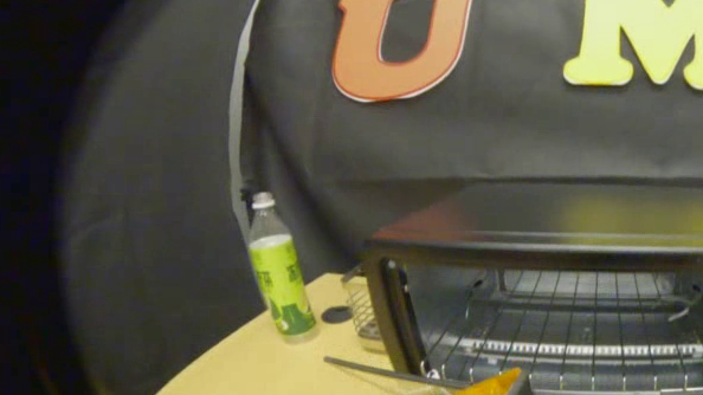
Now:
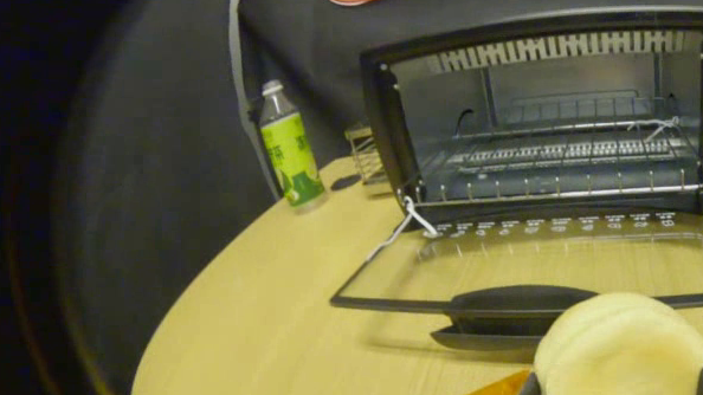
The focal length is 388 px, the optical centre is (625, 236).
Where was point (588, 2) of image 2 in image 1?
[608, 145]
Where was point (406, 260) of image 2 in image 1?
out of view
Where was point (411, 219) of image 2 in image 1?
out of view
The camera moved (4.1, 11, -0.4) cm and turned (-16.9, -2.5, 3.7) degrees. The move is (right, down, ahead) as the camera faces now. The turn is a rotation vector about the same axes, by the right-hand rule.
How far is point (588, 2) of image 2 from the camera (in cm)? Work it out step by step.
Same point in image 1: (608, 145)
Lens distortion: too large to triangulate
Estimated depth ≈ 51.8 cm
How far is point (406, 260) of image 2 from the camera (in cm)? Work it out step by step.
Same point in image 1: out of view, so can't triangulate
Estimated depth ≈ 29.9 cm
